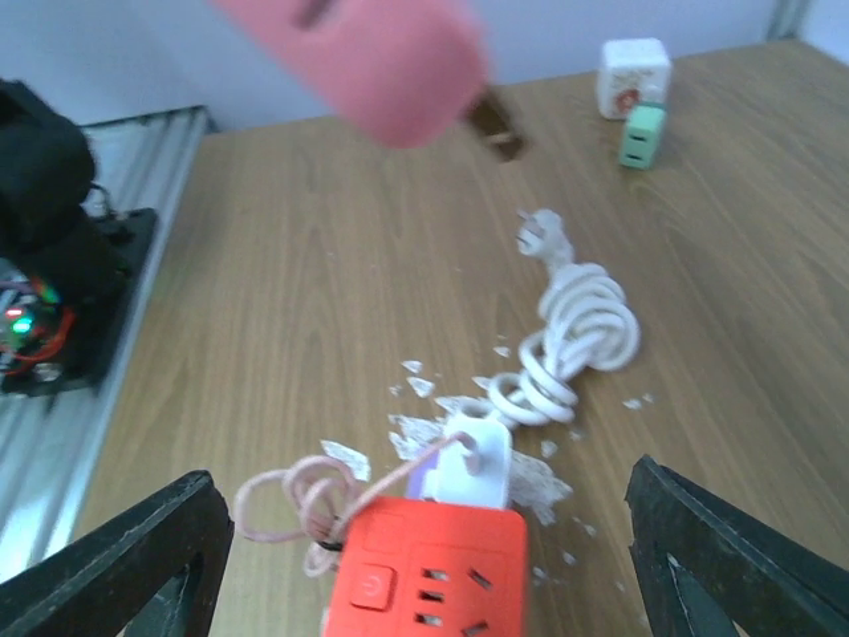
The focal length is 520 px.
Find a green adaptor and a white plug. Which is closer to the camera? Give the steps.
Green adaptor: pixel (644, 134), depth: about 43.0 cm
White plug: pixel (480, 457), depth: about 20.7 cm
Compare the depths: 20.7 < 43.0
Closer to the camera: white plug
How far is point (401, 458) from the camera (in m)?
0.291
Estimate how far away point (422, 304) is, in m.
0.370
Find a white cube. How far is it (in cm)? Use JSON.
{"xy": [633, 73], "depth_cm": 47.7}
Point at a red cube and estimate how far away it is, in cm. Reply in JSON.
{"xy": [431, 579], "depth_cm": 16.3}
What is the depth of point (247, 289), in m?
0.400
